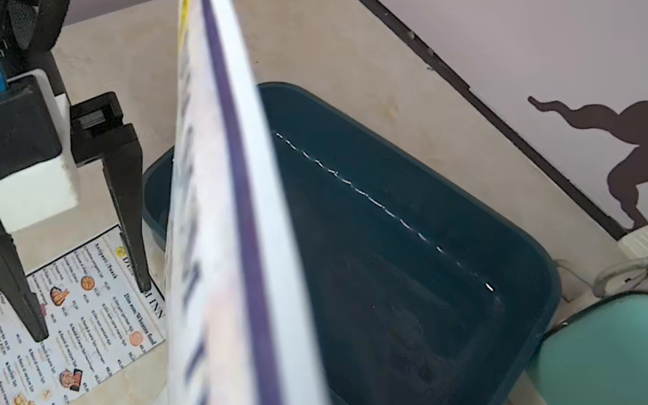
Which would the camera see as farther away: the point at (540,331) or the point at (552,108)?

point at (552,108)

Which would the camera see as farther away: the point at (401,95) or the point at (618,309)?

point at (401,95)

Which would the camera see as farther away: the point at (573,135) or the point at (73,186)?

point at (573,135)

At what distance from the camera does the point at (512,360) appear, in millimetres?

472

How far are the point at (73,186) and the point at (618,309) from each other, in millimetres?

386

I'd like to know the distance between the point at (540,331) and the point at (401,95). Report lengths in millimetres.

358

